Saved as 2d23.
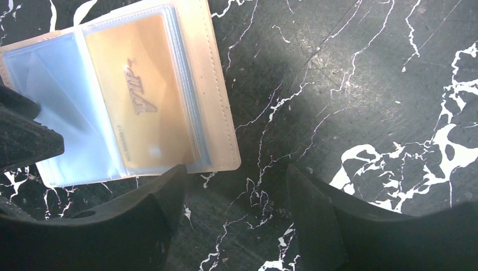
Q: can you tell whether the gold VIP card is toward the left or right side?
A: left
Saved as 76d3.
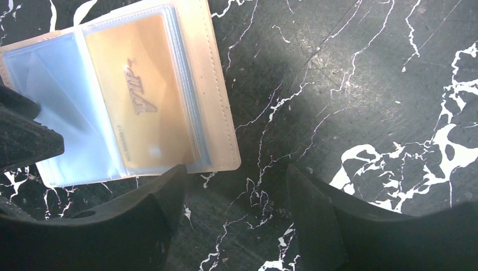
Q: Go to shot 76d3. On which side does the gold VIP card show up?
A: left
